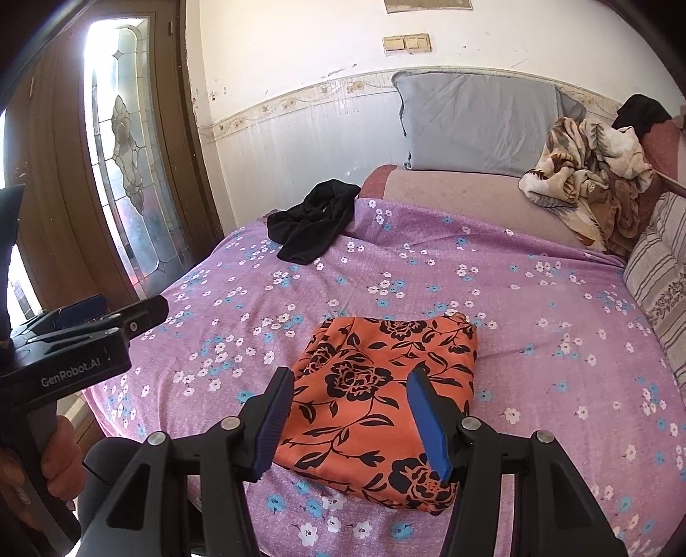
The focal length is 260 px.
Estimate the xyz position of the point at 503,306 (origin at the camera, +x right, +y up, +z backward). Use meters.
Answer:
(0.303, -0.013, -0.442)

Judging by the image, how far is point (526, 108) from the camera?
0.499 m

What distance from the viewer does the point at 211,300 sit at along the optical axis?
55.6cm

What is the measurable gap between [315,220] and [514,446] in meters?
0.765

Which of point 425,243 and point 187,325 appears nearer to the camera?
point 187,325

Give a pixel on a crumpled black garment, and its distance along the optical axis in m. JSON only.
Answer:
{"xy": [312, 225], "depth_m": 0.700}

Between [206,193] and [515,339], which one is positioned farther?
[206,193]

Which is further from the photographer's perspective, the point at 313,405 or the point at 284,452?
the point at 313,405

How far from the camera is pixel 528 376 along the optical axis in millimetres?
308

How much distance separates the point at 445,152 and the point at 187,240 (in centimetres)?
108.1

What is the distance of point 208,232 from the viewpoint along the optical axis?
1101 millimetres

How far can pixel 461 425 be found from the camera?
0.242ft

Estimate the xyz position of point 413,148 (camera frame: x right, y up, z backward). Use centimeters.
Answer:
(20.9, 47.3, -70.9)

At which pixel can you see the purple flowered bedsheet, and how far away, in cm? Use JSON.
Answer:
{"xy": [535, 325], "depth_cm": 38.5}

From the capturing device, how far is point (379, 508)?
0.663 ft

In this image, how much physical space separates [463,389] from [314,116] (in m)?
1.018

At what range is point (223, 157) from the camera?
3.347 feet

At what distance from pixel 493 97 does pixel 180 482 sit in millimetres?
970

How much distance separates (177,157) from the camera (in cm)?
82.2
